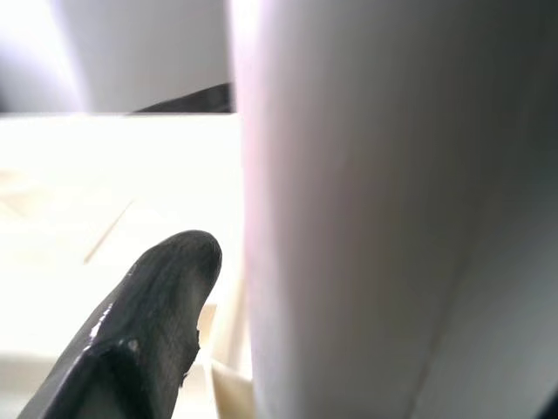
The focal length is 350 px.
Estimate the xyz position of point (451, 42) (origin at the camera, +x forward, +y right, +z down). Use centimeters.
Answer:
(4.1, 2.0, -1.9)

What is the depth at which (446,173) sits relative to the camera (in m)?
0.048

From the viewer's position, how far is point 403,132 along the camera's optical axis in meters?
0.046

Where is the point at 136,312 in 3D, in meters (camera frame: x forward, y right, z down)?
(0.061, -0.025, 0.019)

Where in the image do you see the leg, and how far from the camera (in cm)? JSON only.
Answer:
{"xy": [366, 219], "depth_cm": 5.2}

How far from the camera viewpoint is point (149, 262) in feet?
0.240

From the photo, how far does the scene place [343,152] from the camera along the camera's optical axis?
46 mm

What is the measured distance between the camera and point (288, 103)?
42mm

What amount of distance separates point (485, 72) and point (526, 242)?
0.028 meters

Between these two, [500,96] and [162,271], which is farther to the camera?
[162,271]

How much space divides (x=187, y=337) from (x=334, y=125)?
0.173ft

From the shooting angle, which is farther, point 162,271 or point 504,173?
point 162,271

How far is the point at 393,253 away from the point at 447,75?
0.027 m

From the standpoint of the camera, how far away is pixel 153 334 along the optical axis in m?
0.061

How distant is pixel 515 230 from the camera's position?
5.2 centimetres

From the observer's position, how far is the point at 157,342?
61 mm
